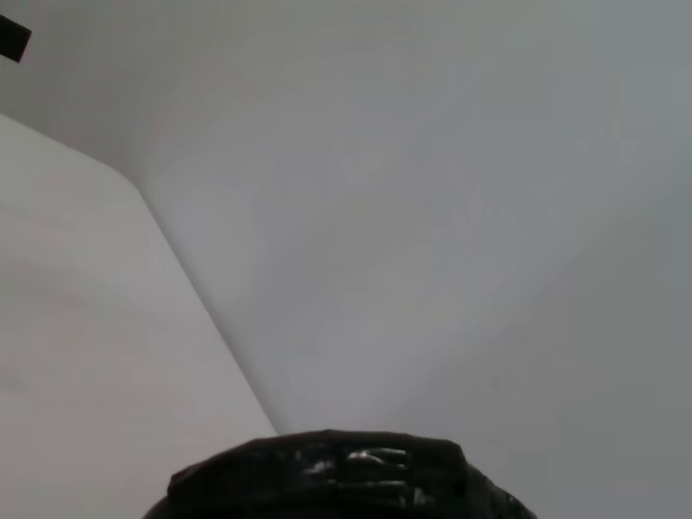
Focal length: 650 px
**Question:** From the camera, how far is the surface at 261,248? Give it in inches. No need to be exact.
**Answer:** 23 inches

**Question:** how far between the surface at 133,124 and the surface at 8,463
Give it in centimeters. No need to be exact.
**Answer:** 51 centimeters

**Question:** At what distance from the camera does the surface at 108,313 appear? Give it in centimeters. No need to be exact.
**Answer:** 48 centimeters

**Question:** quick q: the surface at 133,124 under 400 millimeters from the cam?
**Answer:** nope

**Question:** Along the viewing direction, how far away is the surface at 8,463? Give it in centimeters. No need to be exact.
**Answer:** 32 centimeters

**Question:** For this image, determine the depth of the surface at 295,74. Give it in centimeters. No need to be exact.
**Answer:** 61 centimeters

